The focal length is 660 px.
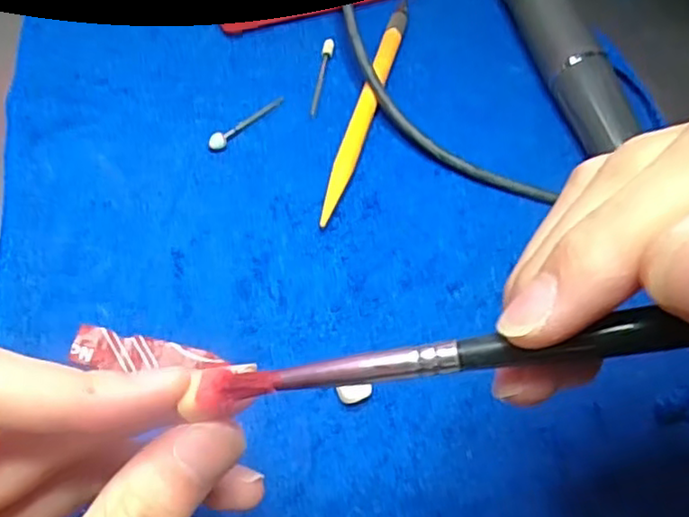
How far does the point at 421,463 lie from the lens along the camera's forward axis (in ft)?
0.73

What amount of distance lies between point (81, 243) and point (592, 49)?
22.9 cm

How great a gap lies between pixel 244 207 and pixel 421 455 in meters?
0.11

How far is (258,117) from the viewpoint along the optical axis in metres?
0.28

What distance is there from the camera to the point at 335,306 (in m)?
0.24

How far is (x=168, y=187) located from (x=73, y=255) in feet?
0.15

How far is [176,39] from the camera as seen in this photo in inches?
11.98

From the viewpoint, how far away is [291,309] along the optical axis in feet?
0.80

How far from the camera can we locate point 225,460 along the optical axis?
5.98 inches

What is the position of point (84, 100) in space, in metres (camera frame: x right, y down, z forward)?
(-0.111, -0.067, 0.276)

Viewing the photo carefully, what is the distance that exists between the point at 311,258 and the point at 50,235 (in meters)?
0.10

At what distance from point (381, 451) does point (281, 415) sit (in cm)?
3.5

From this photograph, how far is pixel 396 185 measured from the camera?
276mm

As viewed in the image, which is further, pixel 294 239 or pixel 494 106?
pixel 494 106

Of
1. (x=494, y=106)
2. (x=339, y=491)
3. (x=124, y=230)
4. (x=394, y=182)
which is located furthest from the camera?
(x=494, y=106)

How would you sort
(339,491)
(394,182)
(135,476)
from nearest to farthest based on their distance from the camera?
(135,476) → (339,491) → (394,182)

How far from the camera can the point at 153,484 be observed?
0.15m

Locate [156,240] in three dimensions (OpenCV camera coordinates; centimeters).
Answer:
(-7.2, -0.7, 24.9)

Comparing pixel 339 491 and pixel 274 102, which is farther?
pixel 274 102

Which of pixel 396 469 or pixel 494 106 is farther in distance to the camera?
pixel 494 106

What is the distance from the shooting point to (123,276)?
0.24 meters

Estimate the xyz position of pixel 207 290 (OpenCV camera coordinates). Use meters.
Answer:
(-0.051, 0.012, 0.242)

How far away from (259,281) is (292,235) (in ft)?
0.08
